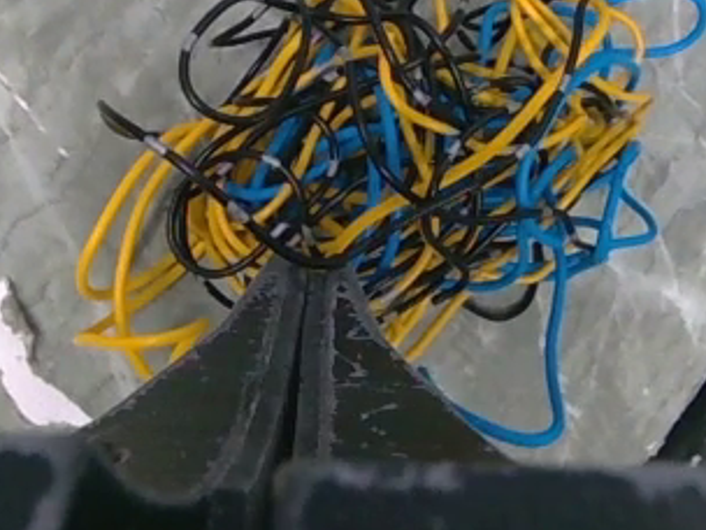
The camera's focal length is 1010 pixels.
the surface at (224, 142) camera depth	170 millimeters
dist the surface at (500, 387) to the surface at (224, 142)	83 millimeters
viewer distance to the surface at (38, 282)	179 millimeters
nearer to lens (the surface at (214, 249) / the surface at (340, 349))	the surface at (340, 349)
